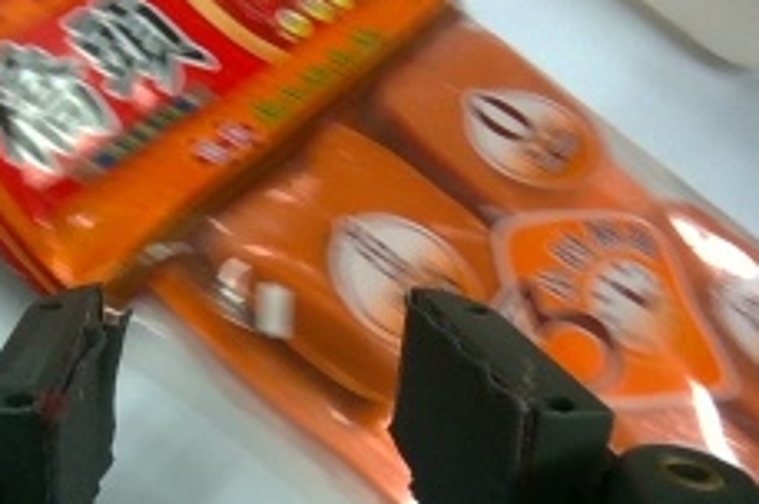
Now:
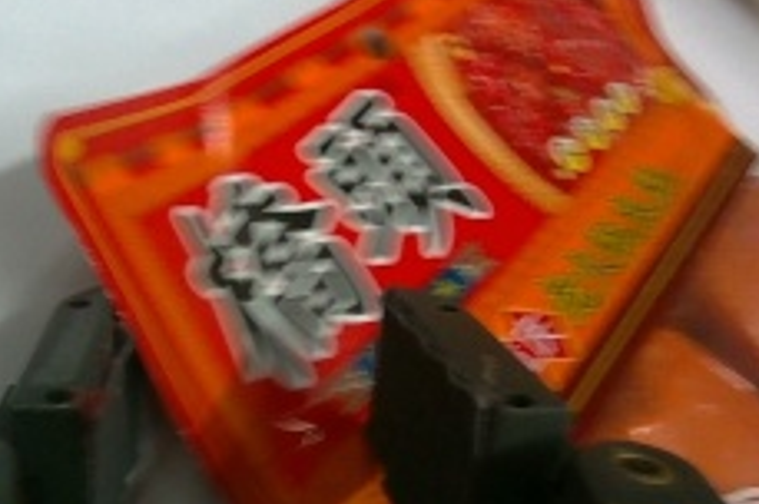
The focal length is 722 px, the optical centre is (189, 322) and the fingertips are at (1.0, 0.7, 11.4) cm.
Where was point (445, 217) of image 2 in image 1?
[178, 66]
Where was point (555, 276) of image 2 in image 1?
[266, 103]
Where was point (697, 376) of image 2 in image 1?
[361, 155]
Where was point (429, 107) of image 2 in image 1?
out of view
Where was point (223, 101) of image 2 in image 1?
out of view
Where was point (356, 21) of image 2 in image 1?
out of view
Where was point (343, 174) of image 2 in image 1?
[96, 41]
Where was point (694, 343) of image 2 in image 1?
[365, 136]
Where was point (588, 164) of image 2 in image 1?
[309, 29]
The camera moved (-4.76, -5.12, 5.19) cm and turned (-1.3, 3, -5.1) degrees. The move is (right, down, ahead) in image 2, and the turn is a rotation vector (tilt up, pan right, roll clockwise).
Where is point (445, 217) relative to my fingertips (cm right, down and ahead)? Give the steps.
Match in image 1: (178, 66)
Lens distortion: small
Corrected for the turn = (178, 66) rotated by (1.3, -3, 5.1) degrees = (164, 45)
Disparity in x = 164 - 445 = -281 px
Pixels from centre = 164 - 189 = -25 px
Depth = (focal length · move right - pixels from centre · move ahead) / disparity = (722 · (-4.76) - (-25) · 5.19) / (-281) = (-3436.72 - (-129.75)) / (-281) = -3306.97 / (-281) = 11.8 cm
Right of the camera = (x - centre x) · depth / focal length = (445 - 189) · 11.8 / 722 = 4.2 cm
Down from the camera = (y - centre y) · depth / focal length = (217 - 322) · 11.8 / 722 = -1.7 cm
From the fingertips = (right, down, depth) - fingertips = (4.2, -1.7, 11.8) - (1.0, 0.7, 11.4) = (3.2, -2.4, 0.4) cm
Between the fingers? no
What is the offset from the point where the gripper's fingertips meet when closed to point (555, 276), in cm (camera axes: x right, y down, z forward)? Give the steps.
Match in image 1: (266, 103)
Lens distortion: small
Corrected for the turn = (266, 103) rotated by (1.3, -3, 5.1) degrees = (248, 92)
Disparity in x = 248 - 555 = -307 px
Pixels from centre = 248 - 189 = 59 px
Depth = (focal length · move right - pixels from centre · move ahead) / disparity = (722 · (-4.76) - 59 · 5.19) / (-307) = (-3436.72 - 306.21) / (-307) = -3742.93 / (-307) = 12.2 cm
Right of the camera = (x - centre x) · depth / focal length = (555 - 189) · 12.2 / 722 = 6.2 cm
Down from the camera = (y - centre y) · depth / focal length = (276 - 322) · 12.2 / 722 = -0.8 cm
From the fingertips = (right, down, depth) - fingertips = (6.2, -0.8, 12.2) - (1.0, 0.7, 11.4) = (5.2, -1.5, 0.8) cm
Between the fingers? no
